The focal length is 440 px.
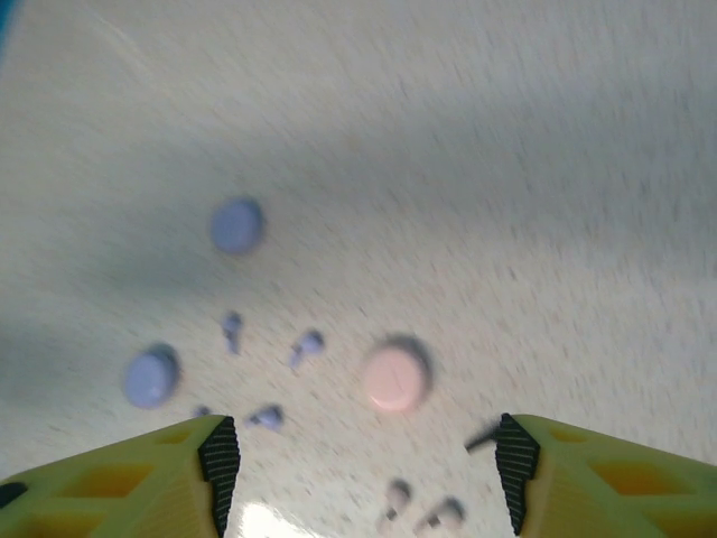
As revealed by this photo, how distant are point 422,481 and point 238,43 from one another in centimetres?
44.8

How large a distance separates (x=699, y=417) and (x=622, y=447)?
0.813 feet

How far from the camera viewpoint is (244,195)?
0.406 meters

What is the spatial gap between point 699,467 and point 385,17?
427mm

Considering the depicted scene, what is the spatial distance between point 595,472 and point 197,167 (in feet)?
1.436

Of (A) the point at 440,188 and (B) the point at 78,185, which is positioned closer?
(A) the point at 440,188

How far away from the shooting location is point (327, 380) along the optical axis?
1.109ft

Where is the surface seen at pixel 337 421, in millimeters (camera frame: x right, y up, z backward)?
(-17, -111, -328)

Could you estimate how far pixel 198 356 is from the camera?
1.255ft

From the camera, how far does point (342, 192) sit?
0.372m

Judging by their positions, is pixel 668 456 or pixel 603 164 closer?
pixel 668 456

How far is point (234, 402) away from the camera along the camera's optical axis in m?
0.360

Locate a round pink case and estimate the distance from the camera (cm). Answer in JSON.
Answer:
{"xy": [394, 376], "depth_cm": 30.3}

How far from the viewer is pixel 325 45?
0.415m

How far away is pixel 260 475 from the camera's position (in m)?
0.339

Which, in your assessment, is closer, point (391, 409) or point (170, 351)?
point (391, 409)

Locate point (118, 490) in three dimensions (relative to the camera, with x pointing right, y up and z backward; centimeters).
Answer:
(-4.0, -3.6, -7.2)

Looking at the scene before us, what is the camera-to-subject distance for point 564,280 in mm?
298

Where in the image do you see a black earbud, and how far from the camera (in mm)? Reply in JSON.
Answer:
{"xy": [482, 437], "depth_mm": 293}
